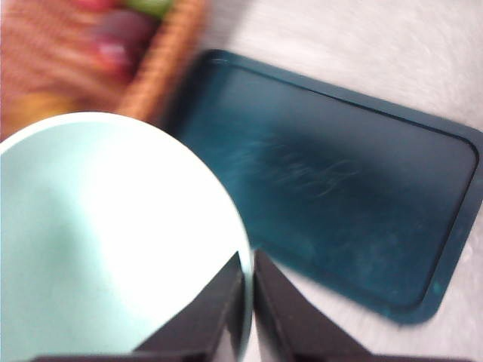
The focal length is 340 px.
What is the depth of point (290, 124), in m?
0.303
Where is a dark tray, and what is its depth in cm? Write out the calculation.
Pixel: (355, 186)
Edge pixels: (165, 116), (465, 237)
Apparent span = √((465 − 165)² + (237 − 116)²) = 323 px
Real span ≈ 27.6 cm
Depth = focal length × real span / apparent span = 340 × 27.6 / 323 = 29.1 cm
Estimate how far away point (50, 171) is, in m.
0.128
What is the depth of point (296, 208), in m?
0.287
